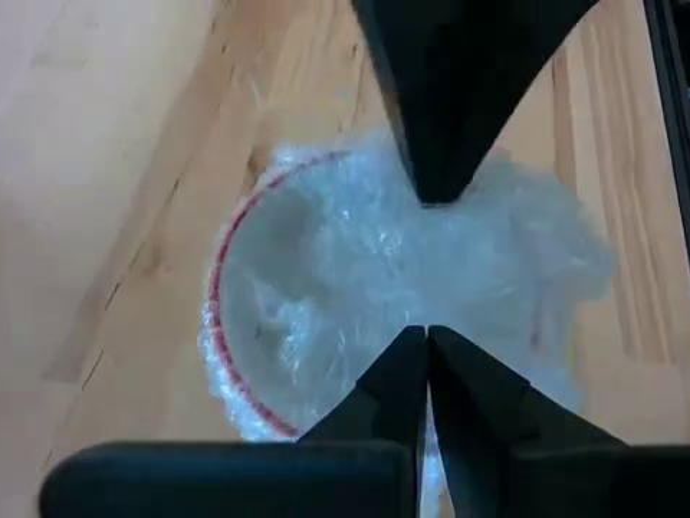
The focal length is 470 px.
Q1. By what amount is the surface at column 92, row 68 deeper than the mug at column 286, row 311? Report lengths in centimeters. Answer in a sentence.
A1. Seen from the camera, the surface at column 92, row 68 lies further off than the mug at column 286, row 311 by about 16.5 centimetres.

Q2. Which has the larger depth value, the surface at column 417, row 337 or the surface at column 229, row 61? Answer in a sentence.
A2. When the surface at column 417, row 337 and the surface at column 229, row 61 are compared by camera distance, the farther is the surface at column 229, row 61.

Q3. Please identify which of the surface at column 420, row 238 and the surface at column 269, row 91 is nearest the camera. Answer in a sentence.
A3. Of the surface at column 269, row 91 and the surface at column 420, row 238, the one nearer the lens is the surface at column 420, row 238.

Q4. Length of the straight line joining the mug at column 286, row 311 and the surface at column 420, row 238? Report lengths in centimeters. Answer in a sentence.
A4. The direct distance between the mug at column 286, row 311 and the surface at column 420, row 238 works out to 4.8 centimetres.

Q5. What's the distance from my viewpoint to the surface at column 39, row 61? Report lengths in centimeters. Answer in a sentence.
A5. The depth at the surface at column 39, row 61 is 31.1 centimetres.

